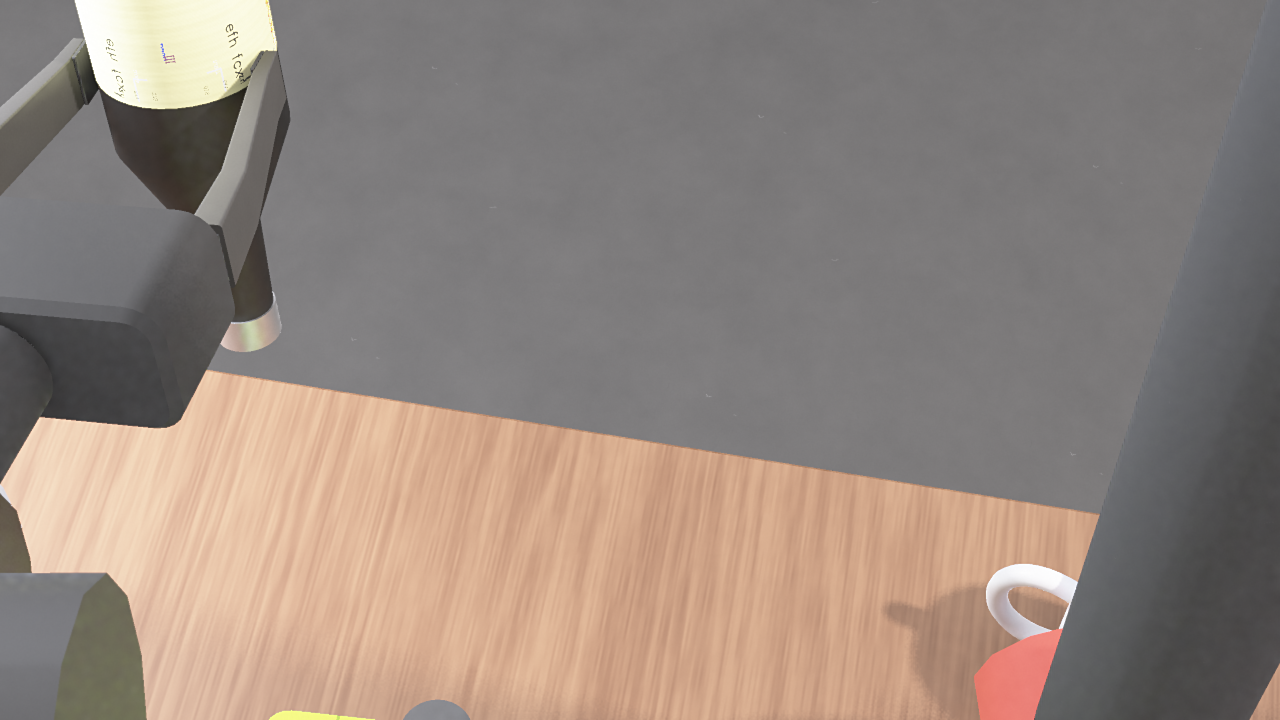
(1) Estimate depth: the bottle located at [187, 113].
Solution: 88.2 cm
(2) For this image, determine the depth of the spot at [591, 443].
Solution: 107.9 cm
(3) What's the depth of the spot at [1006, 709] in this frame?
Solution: 84.7 cm
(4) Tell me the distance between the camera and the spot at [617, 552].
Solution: 104.6 cm
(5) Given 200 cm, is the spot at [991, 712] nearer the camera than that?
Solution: Yes
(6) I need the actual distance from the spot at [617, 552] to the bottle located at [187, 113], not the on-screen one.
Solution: 30.8 cm
